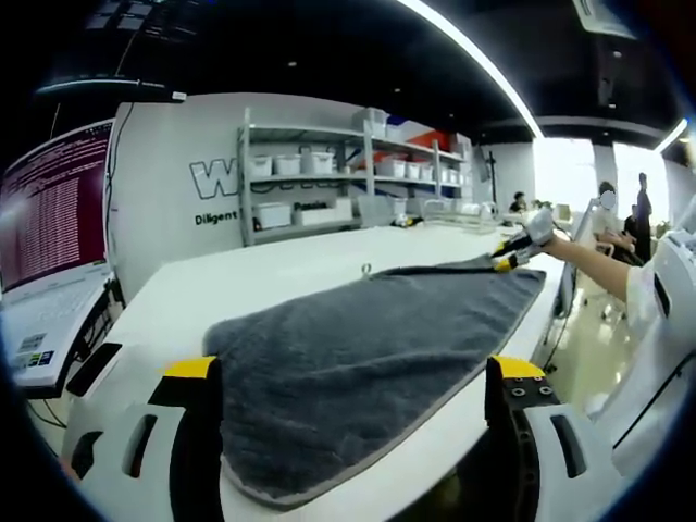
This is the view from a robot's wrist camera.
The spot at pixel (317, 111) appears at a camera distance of 9.2 ft.
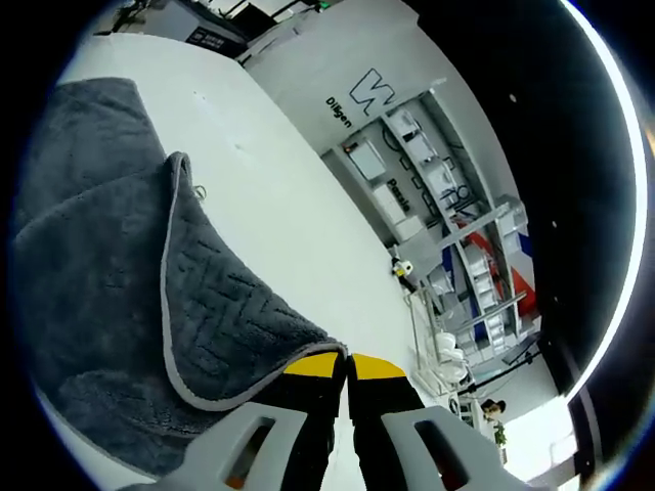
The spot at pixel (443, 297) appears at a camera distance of 9.0 ft.
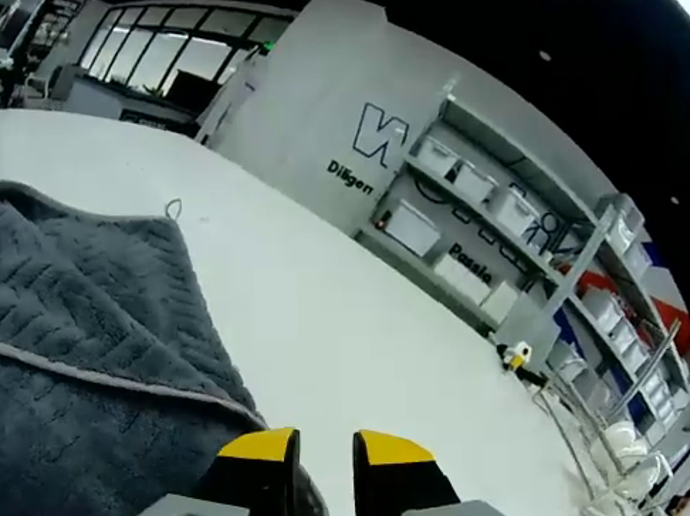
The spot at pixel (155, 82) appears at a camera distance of 11.1 ft.
